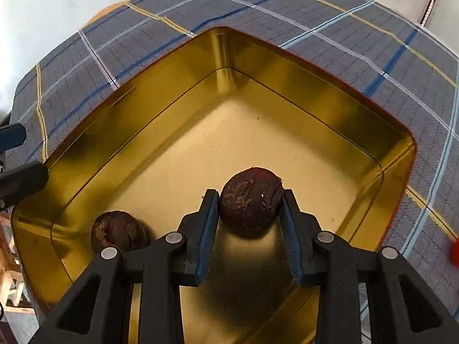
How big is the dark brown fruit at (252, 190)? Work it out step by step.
Actual span ≈ 3.6 cm
Opposite edges: (243, 233), (257, 167)
Span in the image = sqrt((257 - 243)^2 + (233 - 167)^2) = 67 px
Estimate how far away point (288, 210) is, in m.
0.099
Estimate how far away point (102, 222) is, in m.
0.107
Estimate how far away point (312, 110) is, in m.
0.167
